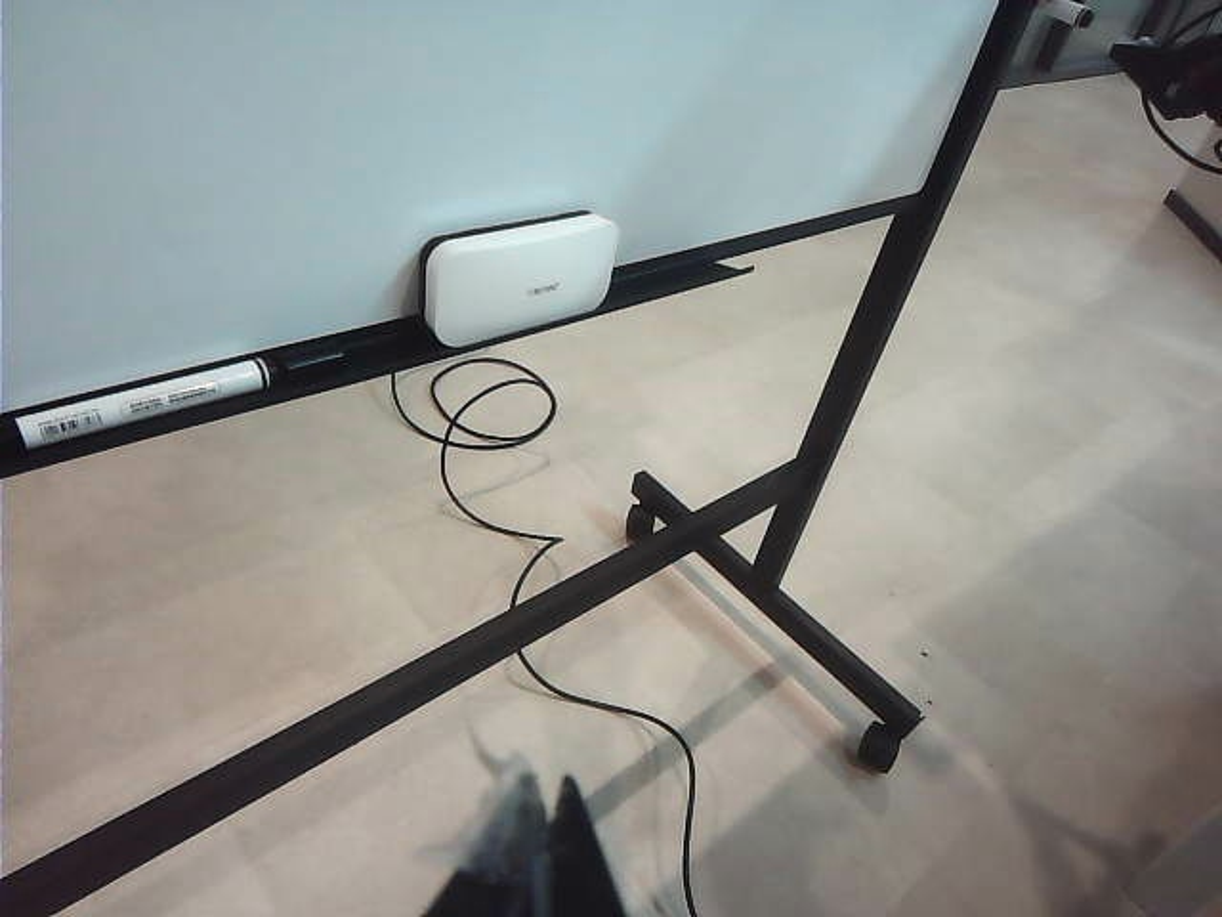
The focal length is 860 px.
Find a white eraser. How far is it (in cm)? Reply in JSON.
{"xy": [520, 277], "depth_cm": 49.7}
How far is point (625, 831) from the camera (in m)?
1.00
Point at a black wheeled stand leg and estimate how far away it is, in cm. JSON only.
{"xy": [764, 595], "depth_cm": 119.4}
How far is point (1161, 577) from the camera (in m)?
1.51
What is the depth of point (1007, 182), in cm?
303.9
